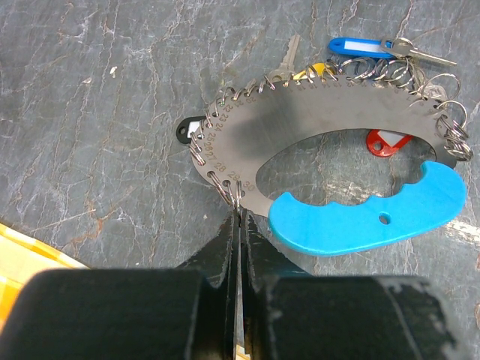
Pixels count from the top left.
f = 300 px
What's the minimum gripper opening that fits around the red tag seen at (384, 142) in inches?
about 0.9 in
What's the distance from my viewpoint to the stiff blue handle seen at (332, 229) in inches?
about 5.7 in
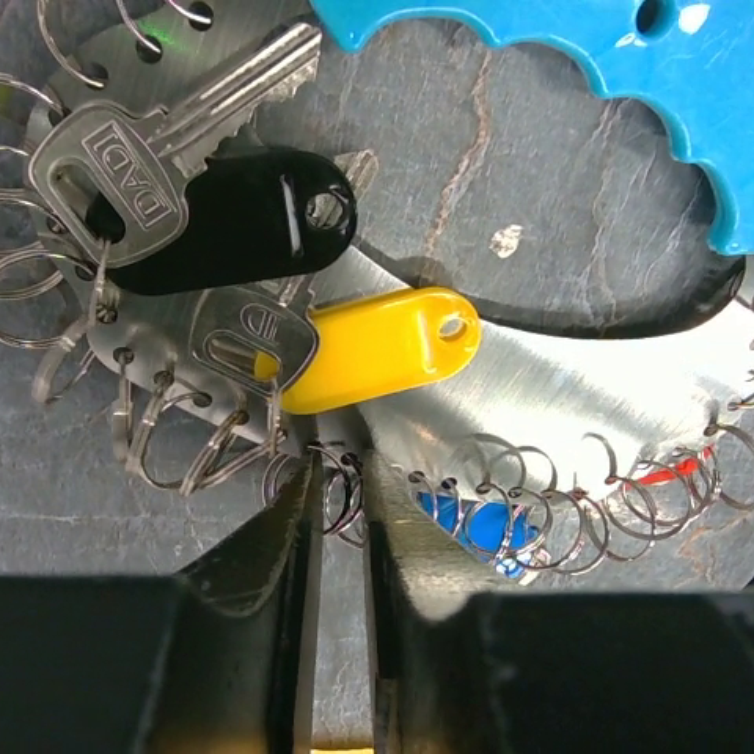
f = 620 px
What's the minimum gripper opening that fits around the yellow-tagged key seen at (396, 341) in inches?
about 0.8 in
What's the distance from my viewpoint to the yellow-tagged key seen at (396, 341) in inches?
about 5.0 in
